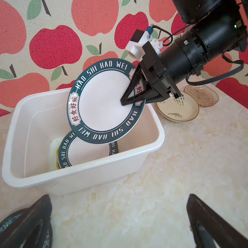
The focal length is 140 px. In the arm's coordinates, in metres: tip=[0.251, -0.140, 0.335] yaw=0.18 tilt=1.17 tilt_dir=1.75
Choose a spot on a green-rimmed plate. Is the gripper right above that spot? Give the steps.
Green-rimmed plate: at (102, 101)
Spot straight below the gripper: (117, 234)
Offset right in the picture ≈ -0.034 m
Offset up in the picture ≈ 0.212 m
Picture right, in the arm's axes = (cos(yaw), sin(yaw)) = (cos(0.18), sin(0.18)) = (0.984, 0.179)
Picture up, in the arm's axes = (-sin(yaw), cos(yaw)) = (-0.179, 0.984)
Move = offset right × picture right + offset up × picture up = -0.034 × (0.984, 0.179) + 0.212 × (-0.179, 0.984) = (-0.071, 0.203) m
Target = tip + move = (0.251, -0.140) + (-0.071, 0.203) = (0.180, 0.063) m
Length of the move = √((-0.071)² + 0.203²) = 0.215 m
Lined up (within 0.02 m)? 0.215 ≥ 0.02, so no
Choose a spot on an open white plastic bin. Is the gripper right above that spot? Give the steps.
Open white plastic bin: at (95, 174)
Spot straight below the gripper: (117, 234)
Offset right in the picture ≈ -0.051 m
Offset up in the picture ≈ 0.100 m
Picture right, in the arm's axes = (cos(yaw), sin(yaw)) = (cos(0.18), sin(0.18)) = (0.984, 0.179)
Picture up, in the arm's axes = (-sin(yaw), cos(yaw)) = (-0.179, 0.984)
Move = offset right × picture right + offset up × picture up = -0.051 × (0.984, 0.179) + 0.100 × (-0.179, 0.984) = (-0.068, 0.089) m
Target = tip + move = (0.251, -0.140) + (-0.068, 0.089) = (0.183, -0.051) m
Length of the move = √((-0.068)² + 0.089²) = 0.112 m
Lined up (within 0.02 m)? 0.112 ≥ 0.02, so no
